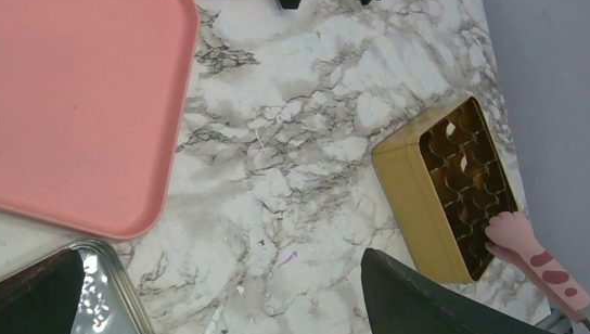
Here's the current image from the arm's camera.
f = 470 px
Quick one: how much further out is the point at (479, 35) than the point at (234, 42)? Around 39.5 centimeters.
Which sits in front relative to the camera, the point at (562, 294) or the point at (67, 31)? The point at (67, 31).
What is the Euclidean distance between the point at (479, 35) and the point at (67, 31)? Around 69.7 centimeters.
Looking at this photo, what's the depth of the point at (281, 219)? Around 42.5 centimeters.
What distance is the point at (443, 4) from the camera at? Around 75.4 centimeters.
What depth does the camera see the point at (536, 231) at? Around 84.6 centimeters.
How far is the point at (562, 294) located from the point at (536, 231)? Around 40.1 centimeters.
